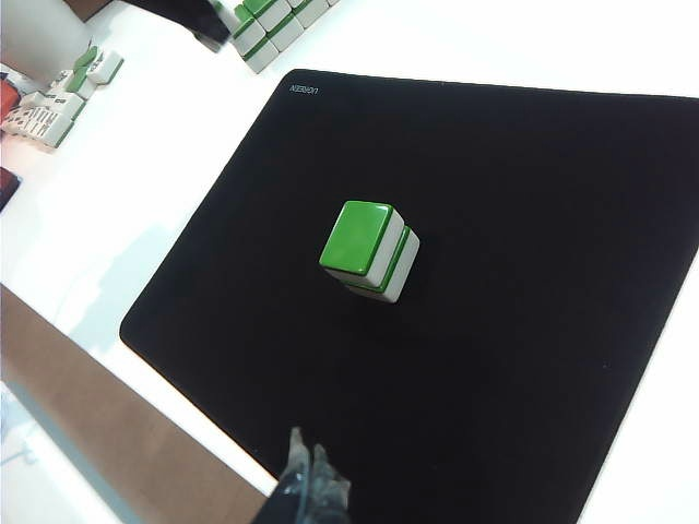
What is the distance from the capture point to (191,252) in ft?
1.371

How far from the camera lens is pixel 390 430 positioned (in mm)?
263

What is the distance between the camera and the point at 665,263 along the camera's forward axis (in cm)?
23.3

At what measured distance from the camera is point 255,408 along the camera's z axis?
314 millimetres

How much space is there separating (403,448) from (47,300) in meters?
0.426

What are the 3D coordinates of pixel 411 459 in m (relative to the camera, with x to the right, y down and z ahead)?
(0.028, 0.100, 0.252)

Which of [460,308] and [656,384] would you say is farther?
[460,308]

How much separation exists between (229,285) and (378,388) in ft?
0.510

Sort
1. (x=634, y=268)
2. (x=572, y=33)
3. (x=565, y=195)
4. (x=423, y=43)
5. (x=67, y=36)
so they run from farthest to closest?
(x=67, y=36) > (x=423, y=43) > (x=572, y=33) > (x=565, y=195) > (x=634, y=268)

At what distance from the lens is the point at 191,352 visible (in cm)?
36.5

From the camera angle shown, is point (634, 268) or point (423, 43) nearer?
point (634, 268)

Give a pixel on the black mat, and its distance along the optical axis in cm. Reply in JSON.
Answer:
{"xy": [524, 284], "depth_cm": 26.2}

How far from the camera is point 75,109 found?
686 millimetres

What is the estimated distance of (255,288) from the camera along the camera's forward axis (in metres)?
0.361

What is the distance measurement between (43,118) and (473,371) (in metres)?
0.707

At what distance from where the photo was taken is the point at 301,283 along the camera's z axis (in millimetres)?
340

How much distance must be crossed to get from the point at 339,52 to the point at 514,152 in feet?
0.718

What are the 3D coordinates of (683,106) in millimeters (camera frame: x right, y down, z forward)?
(172, -81, 262)
